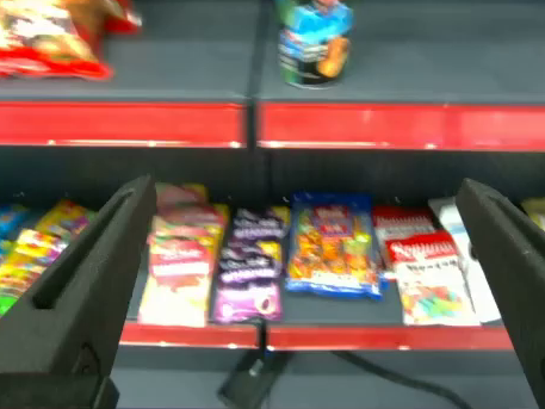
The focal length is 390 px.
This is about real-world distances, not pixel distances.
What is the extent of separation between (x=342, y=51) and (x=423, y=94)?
0.277ft

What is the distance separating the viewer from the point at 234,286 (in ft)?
2.18

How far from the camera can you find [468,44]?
44.9cm

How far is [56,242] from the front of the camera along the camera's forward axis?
0.74 meters

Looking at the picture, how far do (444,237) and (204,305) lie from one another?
44.1 cm

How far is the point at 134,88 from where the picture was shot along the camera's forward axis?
37.3 centimetres

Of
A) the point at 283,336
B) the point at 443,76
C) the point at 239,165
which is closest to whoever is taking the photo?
the point at 443,76

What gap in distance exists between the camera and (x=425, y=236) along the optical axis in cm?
71.0

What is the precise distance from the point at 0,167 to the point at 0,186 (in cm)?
5.6

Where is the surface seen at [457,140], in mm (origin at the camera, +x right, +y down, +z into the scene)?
(169, -58, 354)

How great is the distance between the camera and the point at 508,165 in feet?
2.51

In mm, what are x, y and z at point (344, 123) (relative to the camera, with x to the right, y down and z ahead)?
(65, -73, 353)

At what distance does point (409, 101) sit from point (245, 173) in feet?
1.58

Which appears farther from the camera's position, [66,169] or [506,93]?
[66,169]

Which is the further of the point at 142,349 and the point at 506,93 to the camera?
the point at 142,349

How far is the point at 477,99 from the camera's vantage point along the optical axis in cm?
35.3

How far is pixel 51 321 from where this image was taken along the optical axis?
0.246 ft

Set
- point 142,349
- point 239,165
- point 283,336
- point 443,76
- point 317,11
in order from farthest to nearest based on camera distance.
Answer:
1. point 142,349
2. point 239,165
3. point 283,336
4. point 443,76
5. point 317,11

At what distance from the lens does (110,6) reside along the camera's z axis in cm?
47.0

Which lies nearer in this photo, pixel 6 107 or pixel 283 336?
pixel 6 107

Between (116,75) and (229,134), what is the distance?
0.449 ft

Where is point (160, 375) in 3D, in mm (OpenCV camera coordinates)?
(-265, 405, 924)

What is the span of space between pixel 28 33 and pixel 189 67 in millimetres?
156
